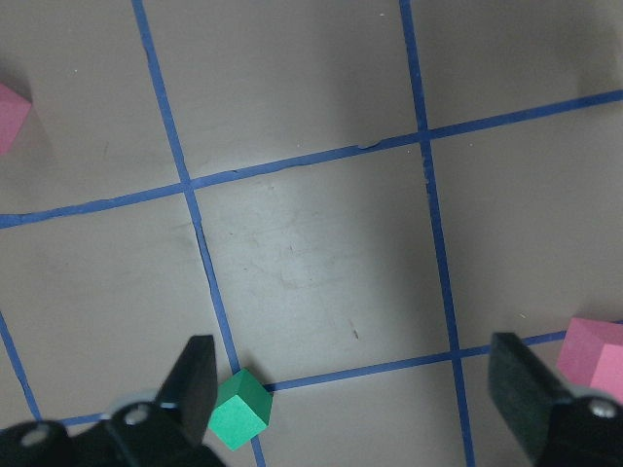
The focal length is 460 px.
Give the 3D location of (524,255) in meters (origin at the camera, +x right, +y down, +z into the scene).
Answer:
(0.211, 0.024, 0.470)

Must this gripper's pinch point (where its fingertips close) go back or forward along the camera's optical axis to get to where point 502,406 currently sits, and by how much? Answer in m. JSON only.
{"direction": "back", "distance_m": 0.026}

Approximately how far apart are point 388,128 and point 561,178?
7.03 inches

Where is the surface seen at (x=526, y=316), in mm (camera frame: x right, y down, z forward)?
(220, 91, 486)

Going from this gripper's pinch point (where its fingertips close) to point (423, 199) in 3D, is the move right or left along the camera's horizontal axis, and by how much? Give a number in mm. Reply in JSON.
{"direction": "right", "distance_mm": 93}

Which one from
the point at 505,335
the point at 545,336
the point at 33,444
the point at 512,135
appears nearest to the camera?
the point at 33,444

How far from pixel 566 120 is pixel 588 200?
0.278ft

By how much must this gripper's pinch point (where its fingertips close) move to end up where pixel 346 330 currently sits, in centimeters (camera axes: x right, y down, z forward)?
(1.7, 6.8, 33.4)

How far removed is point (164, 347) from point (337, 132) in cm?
29.8

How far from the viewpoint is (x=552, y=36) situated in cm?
41.9

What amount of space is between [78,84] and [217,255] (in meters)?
0.21

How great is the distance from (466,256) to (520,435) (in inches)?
14.32

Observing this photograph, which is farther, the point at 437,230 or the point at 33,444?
the point at 437,230

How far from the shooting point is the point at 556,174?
44.9 cm

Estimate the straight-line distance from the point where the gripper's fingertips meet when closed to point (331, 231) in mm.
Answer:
310

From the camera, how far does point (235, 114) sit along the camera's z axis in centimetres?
44.1

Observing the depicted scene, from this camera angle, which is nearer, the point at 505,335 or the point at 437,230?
the point at 505,335

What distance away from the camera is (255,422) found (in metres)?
0.46

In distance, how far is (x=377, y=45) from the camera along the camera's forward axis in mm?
424

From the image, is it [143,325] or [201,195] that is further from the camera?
[143,325]

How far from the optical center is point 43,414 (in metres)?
0.52

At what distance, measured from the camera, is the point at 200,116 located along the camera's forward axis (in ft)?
1.45

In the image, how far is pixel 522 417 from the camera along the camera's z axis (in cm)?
12.0

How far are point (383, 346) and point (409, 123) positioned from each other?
0.782ft

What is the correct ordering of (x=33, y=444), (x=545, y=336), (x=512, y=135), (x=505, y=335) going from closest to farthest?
(x=33, y=444) → (x=505, y=335) → (x=512, y=135) → (x=545, y=336)

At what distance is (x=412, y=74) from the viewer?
0.43 m

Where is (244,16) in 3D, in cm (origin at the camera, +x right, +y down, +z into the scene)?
(-6.9, -19.9, 42.0)
